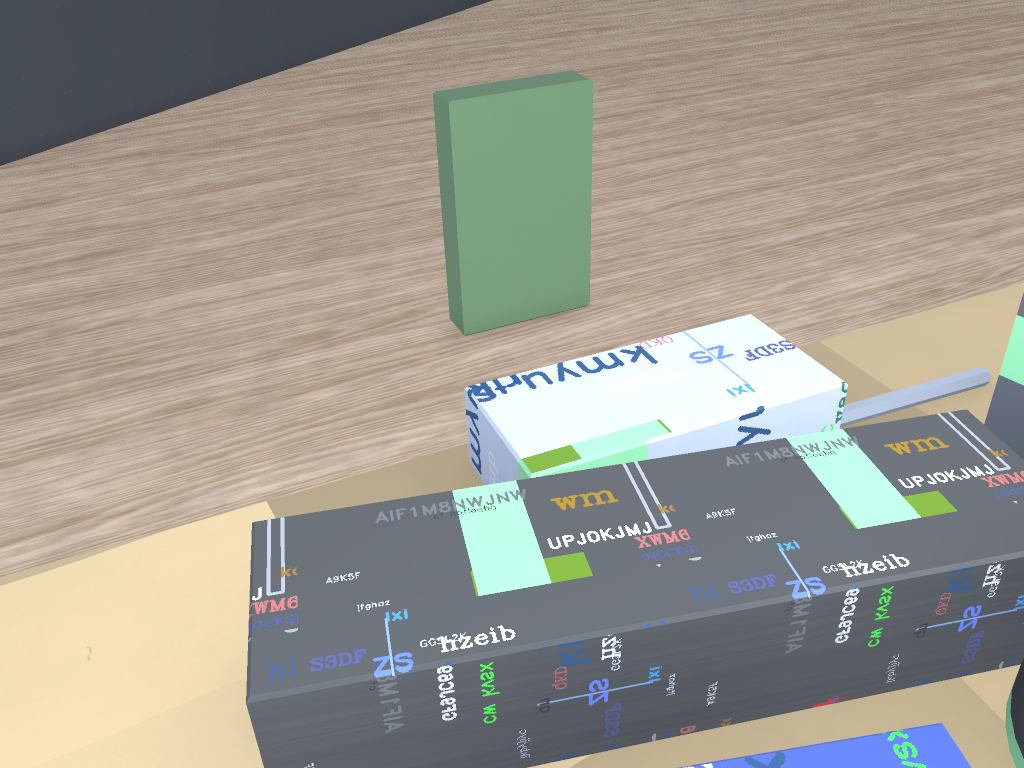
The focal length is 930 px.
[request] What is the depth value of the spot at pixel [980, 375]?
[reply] 29.2 cm
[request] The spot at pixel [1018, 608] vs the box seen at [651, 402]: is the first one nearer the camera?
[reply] yes
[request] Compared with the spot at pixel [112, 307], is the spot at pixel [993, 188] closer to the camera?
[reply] no
